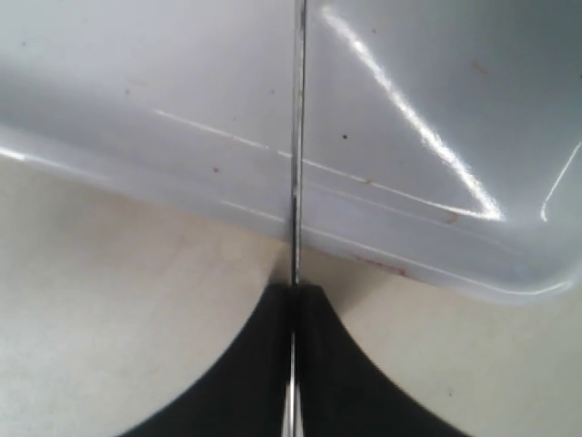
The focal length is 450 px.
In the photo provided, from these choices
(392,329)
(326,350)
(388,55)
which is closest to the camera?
(326,350)

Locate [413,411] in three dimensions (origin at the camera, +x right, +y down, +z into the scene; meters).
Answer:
(0.018, 0.031, 0.065)

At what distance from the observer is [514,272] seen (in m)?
0.122

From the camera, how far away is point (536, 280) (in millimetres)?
125

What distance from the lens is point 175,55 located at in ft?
0.317

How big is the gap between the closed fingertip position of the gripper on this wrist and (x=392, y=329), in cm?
2.9

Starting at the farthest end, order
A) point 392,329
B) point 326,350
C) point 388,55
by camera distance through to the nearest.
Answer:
point 392,329
point 388,55
point 326,350

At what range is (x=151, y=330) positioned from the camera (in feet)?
0.367

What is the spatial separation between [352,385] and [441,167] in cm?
6.6

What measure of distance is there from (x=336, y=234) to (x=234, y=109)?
0.040 meters

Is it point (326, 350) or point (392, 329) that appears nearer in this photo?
point (326, 350)

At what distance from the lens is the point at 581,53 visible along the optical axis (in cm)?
11.8

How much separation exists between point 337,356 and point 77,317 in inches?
2.52

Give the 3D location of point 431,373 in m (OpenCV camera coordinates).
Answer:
(0.042, 0.052, 0.135)

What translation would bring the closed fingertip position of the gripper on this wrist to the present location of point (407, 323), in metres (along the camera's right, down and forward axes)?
(0.032, 0.004, 0.009)

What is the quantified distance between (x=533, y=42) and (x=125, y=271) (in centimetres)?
11.6

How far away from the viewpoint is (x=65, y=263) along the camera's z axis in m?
0.103

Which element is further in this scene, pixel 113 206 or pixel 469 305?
pixel 469 305

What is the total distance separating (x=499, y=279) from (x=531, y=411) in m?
0.057

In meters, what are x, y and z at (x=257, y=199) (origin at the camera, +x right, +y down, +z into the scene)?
(-0.008, 0.000, 0.108)

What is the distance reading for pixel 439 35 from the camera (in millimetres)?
109

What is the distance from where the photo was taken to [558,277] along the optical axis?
0.128 metres

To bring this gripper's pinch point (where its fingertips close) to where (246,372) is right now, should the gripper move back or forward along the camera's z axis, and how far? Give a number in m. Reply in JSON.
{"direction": "back", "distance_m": 0.044}

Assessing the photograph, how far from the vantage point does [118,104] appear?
94 millimetres

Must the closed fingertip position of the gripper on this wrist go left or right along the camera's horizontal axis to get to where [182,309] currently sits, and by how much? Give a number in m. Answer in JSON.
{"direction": "left", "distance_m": 0.029}

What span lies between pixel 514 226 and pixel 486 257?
14mm

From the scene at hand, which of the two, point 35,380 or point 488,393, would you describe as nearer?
point 35,380
